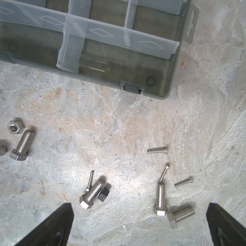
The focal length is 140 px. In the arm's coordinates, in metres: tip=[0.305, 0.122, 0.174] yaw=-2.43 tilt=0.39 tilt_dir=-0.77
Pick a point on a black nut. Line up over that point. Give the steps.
Black nut: at (103, 194)
Going straight down, the gripper lands at: (140, 153)
Offset right in the image ≈ -0.065 m
Offset up in the image ≈ -0.064 m
Image right, in the arm's axes = (cos(yaw), sin(yaw)) = (cos(-2.43), sin(-2.43)) = (-0.757, -0.653)
Image up, in the arm's axes = (-sin(yaw), cos(yaw)) = (0.653, -0.757)
Move = offset right * image right + offset up * image up = -0.065 * (-0.757, -0.653) + (-0.064) * (0.653, -0.757) = (0.007, 0.091) m
Goal = tip + move = (0.305, 0.122) + (0.007, 0.091) = (0.312, 0.213) m
Distance to move = sqrt(0.007^2 + 0.091^2) = 0.091 m
Lined up before the move (within 0.02 m)? 0.091 >= 0.02, so no
